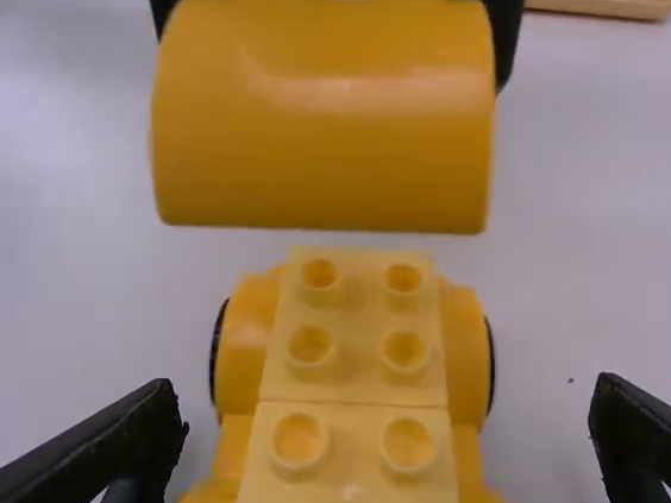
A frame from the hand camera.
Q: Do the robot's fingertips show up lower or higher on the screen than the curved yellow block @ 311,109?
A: lower
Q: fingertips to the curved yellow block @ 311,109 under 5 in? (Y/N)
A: Y
